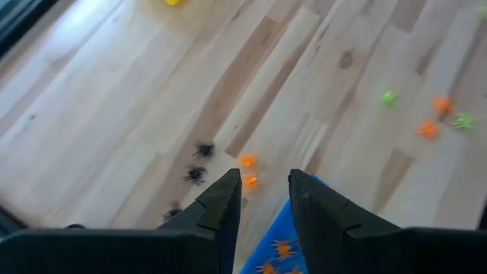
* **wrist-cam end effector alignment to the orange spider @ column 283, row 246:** Right: 0.038 metres, down: 0.179 metres.
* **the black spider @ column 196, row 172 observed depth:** 0.341 metres.
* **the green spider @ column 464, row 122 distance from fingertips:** 0.398 metres.
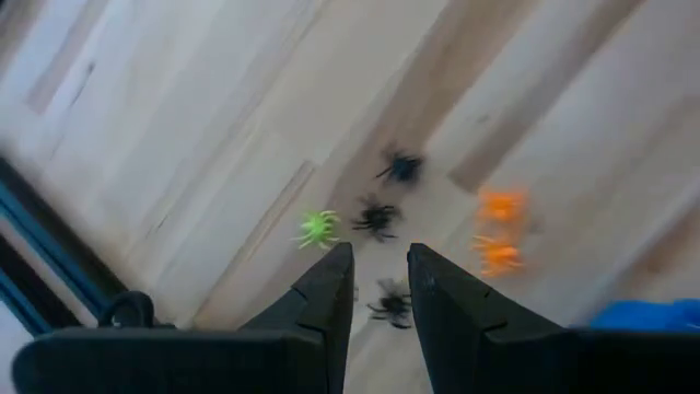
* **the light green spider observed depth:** 0.240 metres.
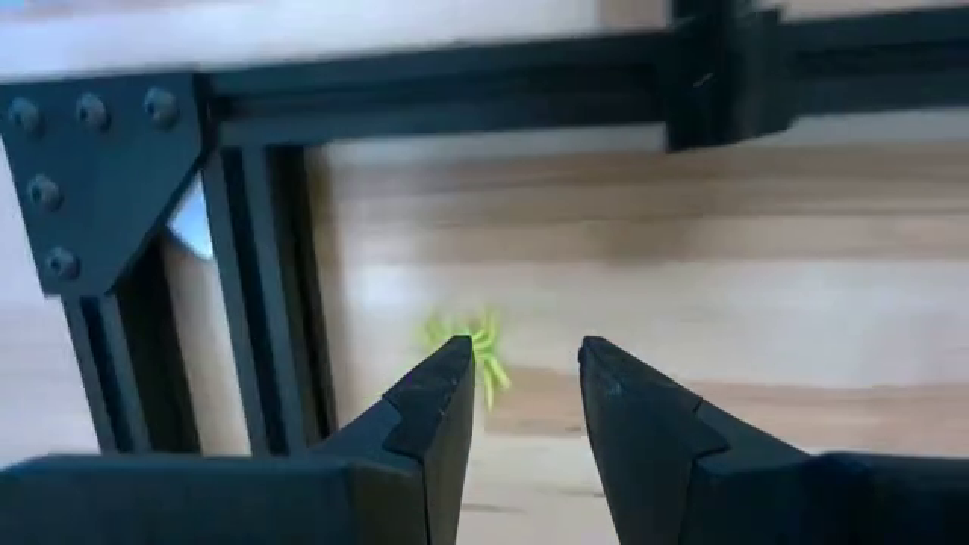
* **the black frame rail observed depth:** 0.125 metres.
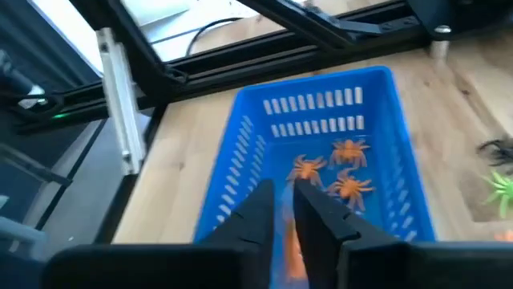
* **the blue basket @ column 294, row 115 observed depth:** 0.215 metres.
